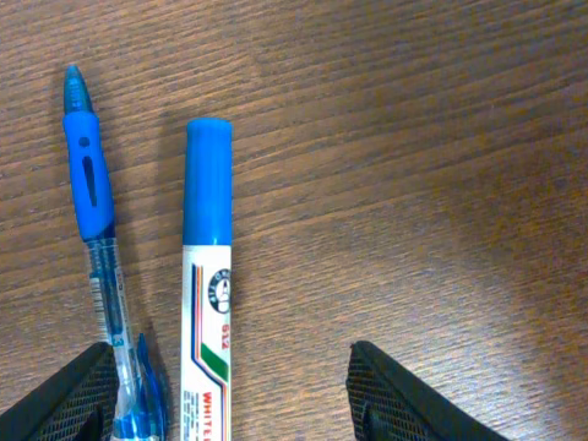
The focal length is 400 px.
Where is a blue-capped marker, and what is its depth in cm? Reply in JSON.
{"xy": [205, 397], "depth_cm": 11.6}
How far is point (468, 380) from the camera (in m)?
0.127
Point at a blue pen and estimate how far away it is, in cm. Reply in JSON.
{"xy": [140, 415], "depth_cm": 12.2}
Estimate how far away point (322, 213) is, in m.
0.132
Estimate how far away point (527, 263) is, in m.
0.128
